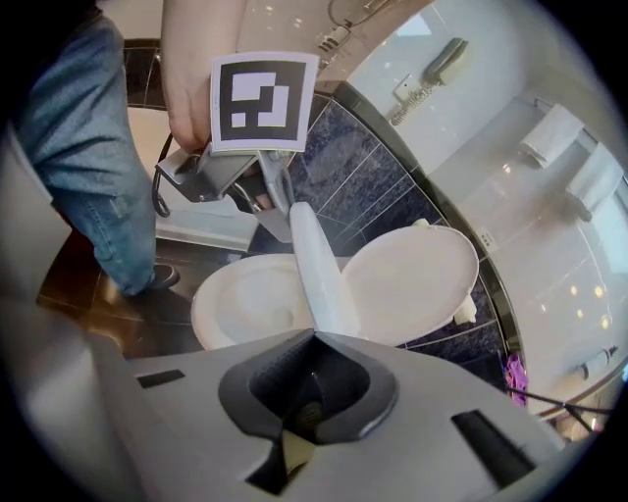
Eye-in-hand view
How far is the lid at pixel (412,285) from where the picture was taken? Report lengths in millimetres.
409
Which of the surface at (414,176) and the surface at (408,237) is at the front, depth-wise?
surface at (408,237)
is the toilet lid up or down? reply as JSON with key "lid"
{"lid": "up"}
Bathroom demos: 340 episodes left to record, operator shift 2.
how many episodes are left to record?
340 episodes
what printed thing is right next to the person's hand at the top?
a black-and-white square marker
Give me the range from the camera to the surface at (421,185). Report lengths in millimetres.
593
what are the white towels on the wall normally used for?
They're used for drying hands or the body.
